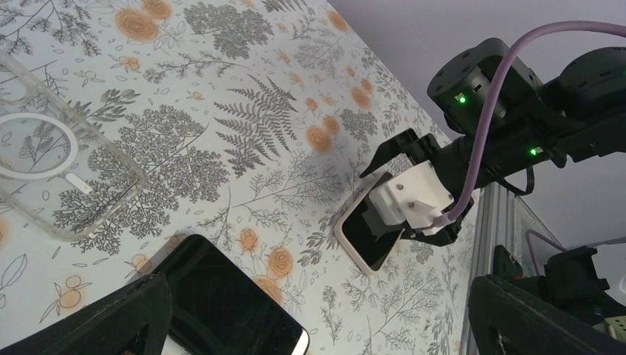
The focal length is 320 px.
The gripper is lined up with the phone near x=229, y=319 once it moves 72 mm to the left and 143 mm down.
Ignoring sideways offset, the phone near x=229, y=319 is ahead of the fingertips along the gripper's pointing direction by 112 mm.
